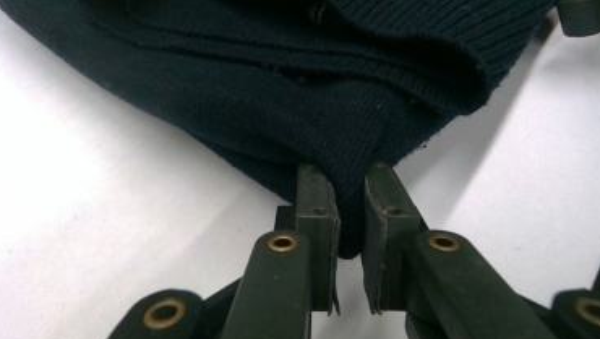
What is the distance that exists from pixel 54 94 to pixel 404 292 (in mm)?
169

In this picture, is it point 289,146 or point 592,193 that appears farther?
point 592,193

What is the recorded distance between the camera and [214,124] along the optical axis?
0.335ft

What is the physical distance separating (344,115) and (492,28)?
0.150ft

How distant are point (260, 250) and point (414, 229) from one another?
0.105 feet

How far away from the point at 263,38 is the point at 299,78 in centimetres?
2.1

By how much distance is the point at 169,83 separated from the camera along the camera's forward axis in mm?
108

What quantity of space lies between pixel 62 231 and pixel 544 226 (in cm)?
17.6

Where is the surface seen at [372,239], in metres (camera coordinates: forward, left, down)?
(0.080, -0.016, 0.016)

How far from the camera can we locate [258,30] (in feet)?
0.39

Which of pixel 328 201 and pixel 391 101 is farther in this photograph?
pixel 391 101

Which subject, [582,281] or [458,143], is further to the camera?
[458,143]

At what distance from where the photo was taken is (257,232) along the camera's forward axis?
126 millimetres

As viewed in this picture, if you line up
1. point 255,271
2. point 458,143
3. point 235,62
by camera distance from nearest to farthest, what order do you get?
point 255,271 → point 235,62 → point 458,143

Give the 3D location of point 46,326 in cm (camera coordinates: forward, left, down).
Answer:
(11.2, 8.0, 5.0)

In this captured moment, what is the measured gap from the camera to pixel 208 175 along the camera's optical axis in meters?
0.14

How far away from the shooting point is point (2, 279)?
119 millimetres

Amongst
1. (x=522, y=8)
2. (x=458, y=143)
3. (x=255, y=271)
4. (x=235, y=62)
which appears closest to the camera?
(x=255, y=271)

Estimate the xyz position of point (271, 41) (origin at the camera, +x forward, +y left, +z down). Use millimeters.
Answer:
(113, 9, -42)

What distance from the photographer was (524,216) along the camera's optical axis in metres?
0.13

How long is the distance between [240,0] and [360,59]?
58 mm

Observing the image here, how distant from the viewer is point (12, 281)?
119 mm

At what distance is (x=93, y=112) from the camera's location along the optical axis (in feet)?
0.51
